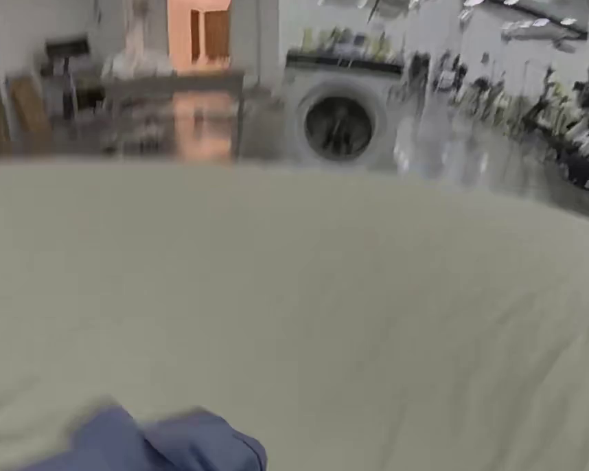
**Question:** From the camera's point of view, is the spot at (46, 97) more than 700 centimetres away? Return a boolean.
**Answer:** False

**Question:** From the camera's point of view, is the spot at (259, 402) more than 15 centimetres away? Return a boolean.
**Answer:** True

**Question:** From the camera's point of view, is the spot at (333, 290) more than 80 centimetres away? Return a boolean.
**Answer:** False

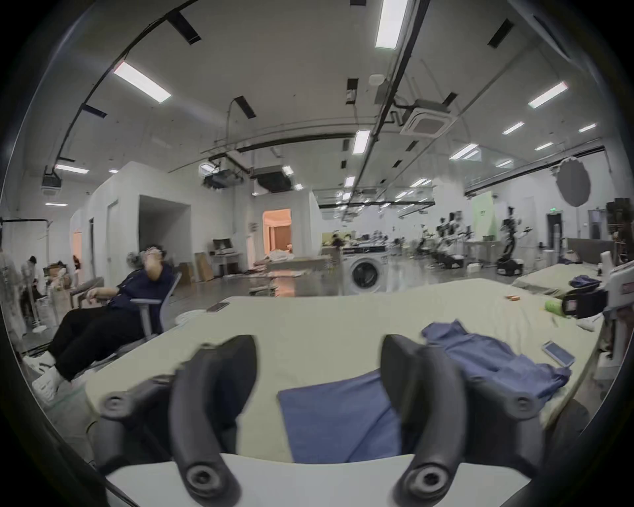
**Question:** From the camera's point of view, is the spot at (376, 313) more than 100 centimetres away? Return a boolean.
**Answer:** False

**Question:** From the camera's point of view, is the spot at (211, 216) more than 800 centimetres away? Return a boolean.
**Answer:** False

**Question:** From the camera's point of view, is the spot at (279, 253) more than 110 centimetres away? Return a boolean.
**Answer:** True

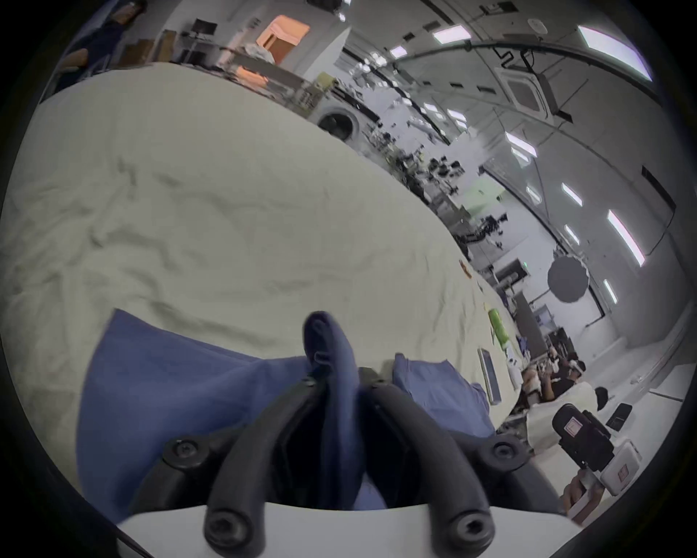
**Question:** From the camera's point of view, is the spot at (351, 104) more than 70 centimetres away? Return a boolean.
**Answer:** True

**Question:** From the camera's point of view, is the spot at (426, 315) more than 14 centimetres away? Return a boolean.
**Answer:** True

**Question:** From the camera's point of view, is the spot at (306, 207) more than 40 centimetres away? Return a boolean.
**Answer:** False

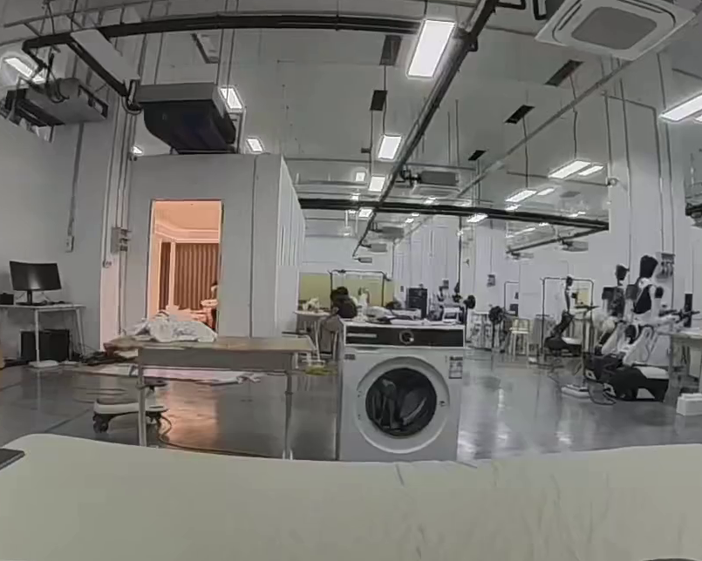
**Question:** From the camera's point of view, is the spot at (40, 46) more than 800 centimetres away? Return a boolean.
**Answer:** False

**Question:** From the camera's point of view, is the spot at (561, 17) more than 250 centimetres away? Return a boolean.
**Answer:** True

**Question:** From the camera's point of view, is the spot at (383, 382) more than 460 centimetres away? Return a boolean.
**Answer:** False

